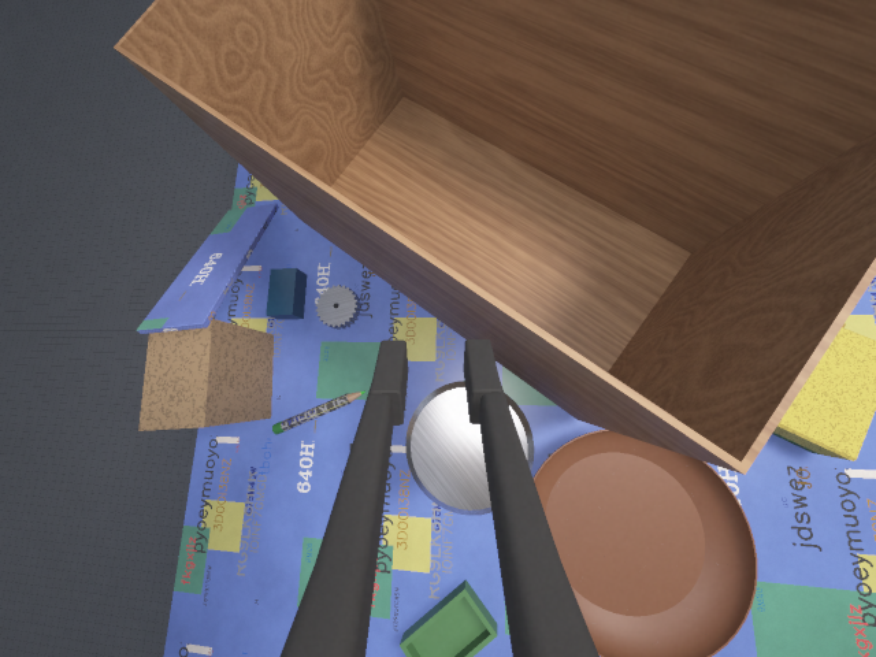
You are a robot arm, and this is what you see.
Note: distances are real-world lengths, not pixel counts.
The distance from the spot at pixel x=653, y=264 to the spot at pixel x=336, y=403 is 31.4 centimetres.
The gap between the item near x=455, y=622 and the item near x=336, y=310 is 24.3 centimetres.
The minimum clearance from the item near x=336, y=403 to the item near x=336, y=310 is 6.3 centimetres.
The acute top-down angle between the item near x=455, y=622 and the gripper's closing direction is 39 degrees.
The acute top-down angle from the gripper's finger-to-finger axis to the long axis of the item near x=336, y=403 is 21 degrees.
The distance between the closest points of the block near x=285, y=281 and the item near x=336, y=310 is 1.9 centimetres.
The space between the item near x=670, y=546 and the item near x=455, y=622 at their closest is 4.5 centimetres.
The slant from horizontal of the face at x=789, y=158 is 90 degrees.
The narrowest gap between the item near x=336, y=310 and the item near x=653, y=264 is 2.7 centimetres.
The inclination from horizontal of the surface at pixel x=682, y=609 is 25 degrees.
